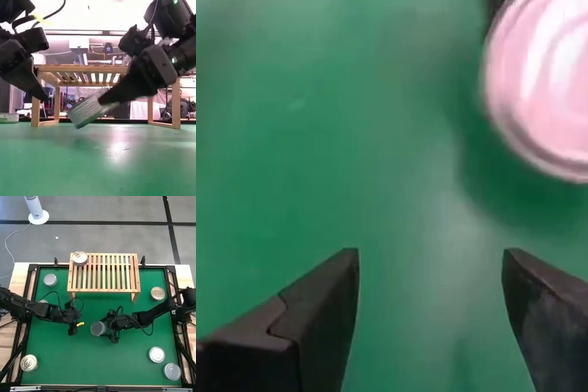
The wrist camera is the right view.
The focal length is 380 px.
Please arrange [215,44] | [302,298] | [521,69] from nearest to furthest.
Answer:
1. [302,298]
2. [521,69]
3. [215,44]

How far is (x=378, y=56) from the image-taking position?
0.22 m

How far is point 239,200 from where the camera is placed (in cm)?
18.5

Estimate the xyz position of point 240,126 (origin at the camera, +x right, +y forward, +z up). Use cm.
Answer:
(-8.1, 20.4, 3.7)

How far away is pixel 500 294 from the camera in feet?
0.53

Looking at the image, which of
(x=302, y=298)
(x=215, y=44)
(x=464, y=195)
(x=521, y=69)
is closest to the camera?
(x=302, y=298)

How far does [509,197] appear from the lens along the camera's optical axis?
0.18 m

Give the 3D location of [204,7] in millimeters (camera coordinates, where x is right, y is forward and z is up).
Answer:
(-120, 244, 121)

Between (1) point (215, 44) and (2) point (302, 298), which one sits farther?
(1) point (215, 44)

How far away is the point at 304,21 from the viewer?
0.768 feet

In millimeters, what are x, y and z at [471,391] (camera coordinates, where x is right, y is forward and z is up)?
(31, 145, -77)

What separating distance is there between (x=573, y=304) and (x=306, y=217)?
0.13m

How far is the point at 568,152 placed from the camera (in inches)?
5.52

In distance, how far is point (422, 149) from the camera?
0.19m

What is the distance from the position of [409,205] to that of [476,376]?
3.10 inches

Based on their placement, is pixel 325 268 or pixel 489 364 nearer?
pixel 325 268

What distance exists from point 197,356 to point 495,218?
0.510 feet

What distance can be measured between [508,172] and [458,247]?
0.152 ft

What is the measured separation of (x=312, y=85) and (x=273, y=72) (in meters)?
0.03

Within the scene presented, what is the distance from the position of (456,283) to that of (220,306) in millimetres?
103

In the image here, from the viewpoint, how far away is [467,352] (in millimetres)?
151

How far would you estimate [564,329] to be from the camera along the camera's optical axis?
71mm
